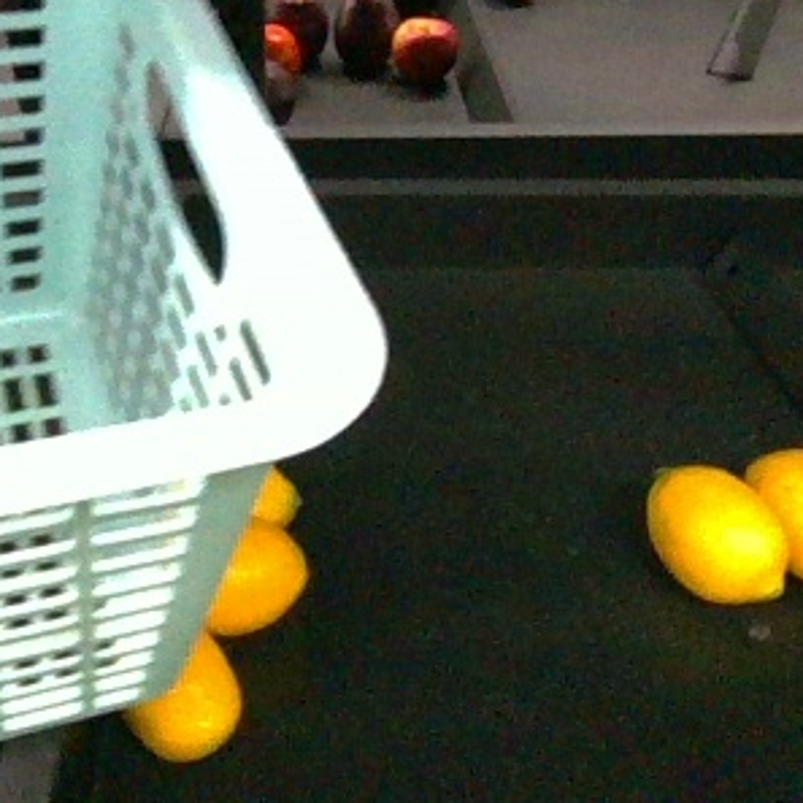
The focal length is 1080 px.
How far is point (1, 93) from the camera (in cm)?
42.5
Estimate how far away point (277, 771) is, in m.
0.518
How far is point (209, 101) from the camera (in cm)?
32.1
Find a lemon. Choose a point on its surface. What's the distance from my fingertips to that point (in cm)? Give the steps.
Where the fingertips would meet: pixel (380, 566), depth ~ 10.0 cm
Lemon: pixel (717, 539), depth ~ 58.3 cm
Ahead = object depth - fingertip depth = 58.3 - 10.0 = 48.3 cm
Right of the fingertips ~ 22.1 cm
Down from the fingertips ~ 9.5 cm
Total distance = sqrt(ahead**2 + right**2 + down**2) = sqrt(48.3**2 + 22.1**2 + 9.5**2) = 54.0 cm
